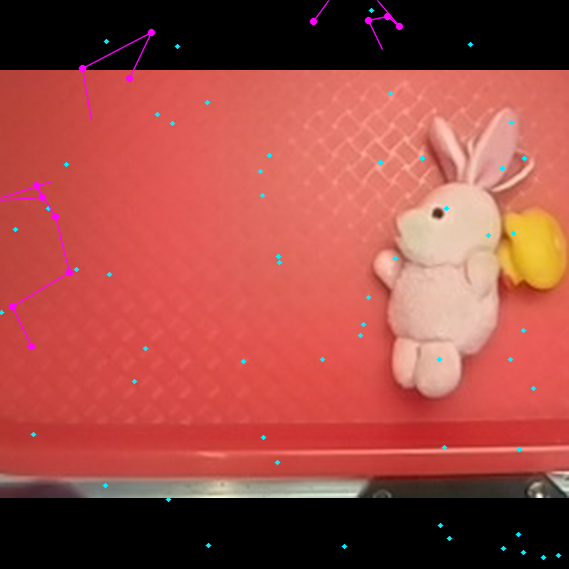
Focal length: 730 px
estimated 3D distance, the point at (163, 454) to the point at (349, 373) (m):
0.083
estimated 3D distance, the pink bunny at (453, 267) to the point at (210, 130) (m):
0.125
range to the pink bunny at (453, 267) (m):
0.293
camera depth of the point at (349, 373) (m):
0.316
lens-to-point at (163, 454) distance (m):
0.308
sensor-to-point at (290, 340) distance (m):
0.320
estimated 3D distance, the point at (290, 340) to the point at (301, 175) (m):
0.073
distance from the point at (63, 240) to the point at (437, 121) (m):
0.173
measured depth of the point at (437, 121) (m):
0.309
